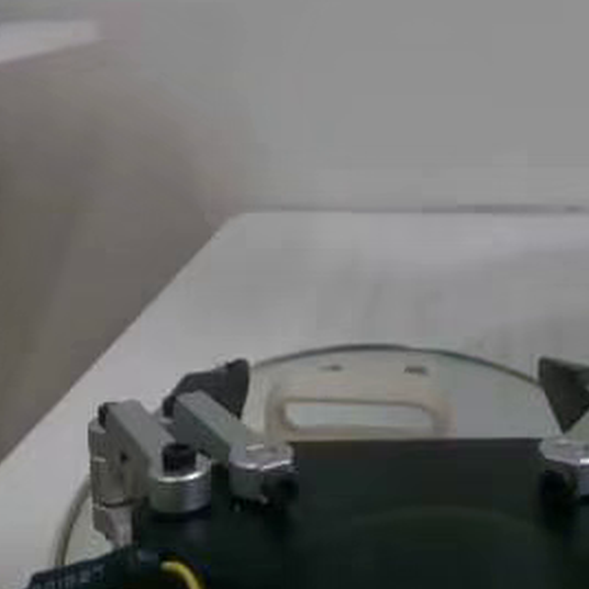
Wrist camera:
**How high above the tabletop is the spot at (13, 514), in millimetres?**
Around 0mm

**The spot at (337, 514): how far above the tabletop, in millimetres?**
Around 164mm

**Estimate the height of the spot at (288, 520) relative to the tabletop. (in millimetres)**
Around 164mm

